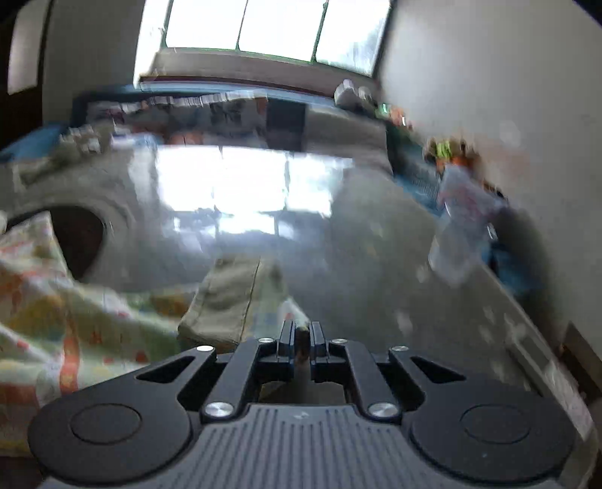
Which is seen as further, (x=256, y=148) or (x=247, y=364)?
(x=256, y=148)

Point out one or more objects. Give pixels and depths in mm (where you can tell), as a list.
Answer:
- garment (230, 296): 171 mm
- clear plastic box (462, 221)

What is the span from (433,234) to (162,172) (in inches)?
16.60

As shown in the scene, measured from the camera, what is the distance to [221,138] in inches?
56.09

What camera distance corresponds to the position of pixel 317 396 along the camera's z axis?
15.6cm

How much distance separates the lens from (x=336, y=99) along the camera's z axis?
1742 millimetres

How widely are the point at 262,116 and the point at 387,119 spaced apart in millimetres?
960

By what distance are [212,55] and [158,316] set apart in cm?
240.9

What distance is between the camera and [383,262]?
29.5cm

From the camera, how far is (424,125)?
5.896 feet

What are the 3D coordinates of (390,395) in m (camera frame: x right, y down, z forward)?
(0.022, 0.033, 0.060)

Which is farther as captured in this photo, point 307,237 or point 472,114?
point 472,114

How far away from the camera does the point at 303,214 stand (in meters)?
0.347

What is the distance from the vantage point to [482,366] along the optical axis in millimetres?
195

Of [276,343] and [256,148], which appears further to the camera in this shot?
[256,148]

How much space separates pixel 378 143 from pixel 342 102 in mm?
391

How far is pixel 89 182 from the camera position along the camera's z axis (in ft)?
1.048

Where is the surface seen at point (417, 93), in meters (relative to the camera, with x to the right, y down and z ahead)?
(0.931, -1.338, 1.807)
